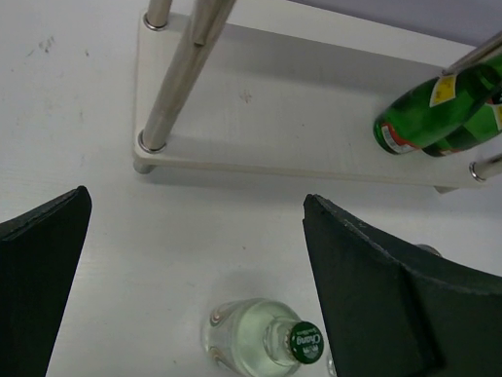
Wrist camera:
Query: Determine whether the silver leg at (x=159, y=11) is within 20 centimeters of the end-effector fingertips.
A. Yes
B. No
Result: B
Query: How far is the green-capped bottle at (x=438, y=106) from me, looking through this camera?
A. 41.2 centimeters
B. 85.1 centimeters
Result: A
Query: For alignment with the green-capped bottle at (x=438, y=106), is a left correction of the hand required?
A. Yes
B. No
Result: B
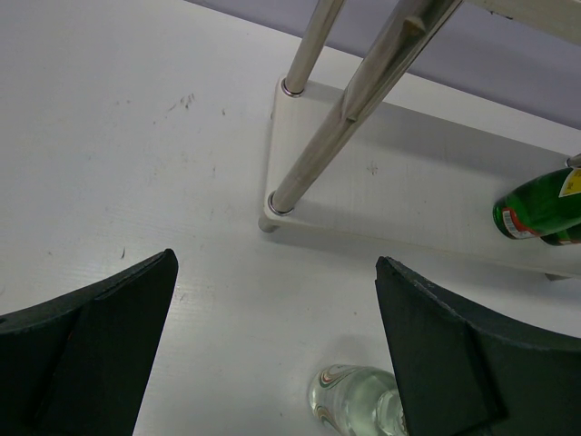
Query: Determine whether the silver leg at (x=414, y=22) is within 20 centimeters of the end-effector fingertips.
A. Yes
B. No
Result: A
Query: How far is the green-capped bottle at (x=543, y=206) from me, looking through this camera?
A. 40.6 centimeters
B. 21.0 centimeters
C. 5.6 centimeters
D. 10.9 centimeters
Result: A
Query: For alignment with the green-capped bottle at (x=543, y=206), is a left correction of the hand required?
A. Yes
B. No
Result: B
